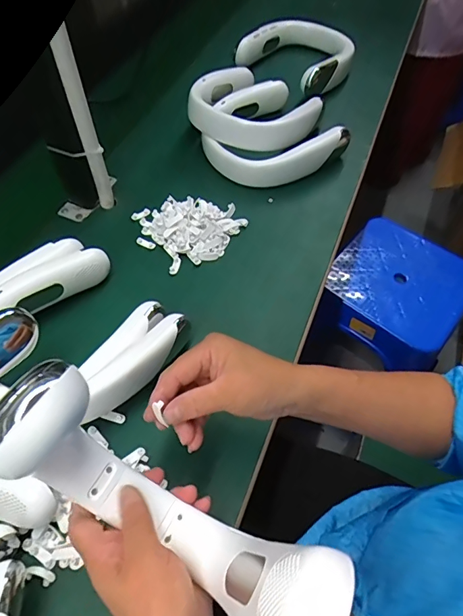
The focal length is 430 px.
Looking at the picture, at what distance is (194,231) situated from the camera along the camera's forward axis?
59.0 cm

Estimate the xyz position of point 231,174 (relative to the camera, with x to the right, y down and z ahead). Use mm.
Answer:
(1, -208, 671)

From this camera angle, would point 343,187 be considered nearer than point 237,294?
No

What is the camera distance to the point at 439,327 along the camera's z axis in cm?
100.2

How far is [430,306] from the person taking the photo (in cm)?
98.5

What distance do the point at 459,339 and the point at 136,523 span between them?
1.446 meters

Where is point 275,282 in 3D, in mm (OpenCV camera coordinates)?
(57, -34, 568)

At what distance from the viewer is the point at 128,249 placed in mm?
586

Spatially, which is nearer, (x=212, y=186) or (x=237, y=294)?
(x=237, y=294)

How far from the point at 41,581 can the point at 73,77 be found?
0.506 metres

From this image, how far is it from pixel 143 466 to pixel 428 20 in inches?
52.77

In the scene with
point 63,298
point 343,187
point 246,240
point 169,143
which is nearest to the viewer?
point 63,298

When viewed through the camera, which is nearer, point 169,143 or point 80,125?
point 80,125

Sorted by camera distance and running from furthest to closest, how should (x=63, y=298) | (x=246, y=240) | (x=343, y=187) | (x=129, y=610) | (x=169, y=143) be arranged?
(x=169, y=143), (x=343, y=187), (x=246, y=240), (x=63, y=298), (x=129, y=610)

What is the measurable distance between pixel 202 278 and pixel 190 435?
0.879 feet

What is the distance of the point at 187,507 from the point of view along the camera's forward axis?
33.8cm

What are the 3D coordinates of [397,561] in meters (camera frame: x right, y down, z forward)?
(0.121, 0.185, 0.315)

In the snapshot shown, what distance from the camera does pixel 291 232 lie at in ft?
1.960

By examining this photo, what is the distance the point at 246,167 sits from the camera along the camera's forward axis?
2.119 feet

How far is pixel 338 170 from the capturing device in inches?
27.35

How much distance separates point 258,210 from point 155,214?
0.491 feet

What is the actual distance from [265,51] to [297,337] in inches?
24.21

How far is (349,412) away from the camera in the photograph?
383mm
